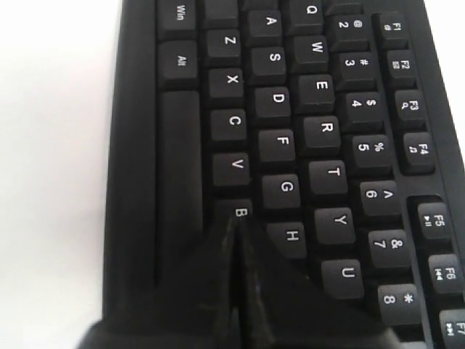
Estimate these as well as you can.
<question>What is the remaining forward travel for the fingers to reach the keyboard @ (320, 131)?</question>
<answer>That'd be 0.04 meters.</answer>
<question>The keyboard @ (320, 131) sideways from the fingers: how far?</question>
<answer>I'd say 0.04 meters to the right.</answer>
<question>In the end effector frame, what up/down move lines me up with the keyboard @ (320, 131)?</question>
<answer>I'd say 0.03 meters up.</answer>
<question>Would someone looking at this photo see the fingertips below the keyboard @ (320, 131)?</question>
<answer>Yes.</answer>
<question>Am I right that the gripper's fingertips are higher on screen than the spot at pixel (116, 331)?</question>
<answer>Yes.</answer>
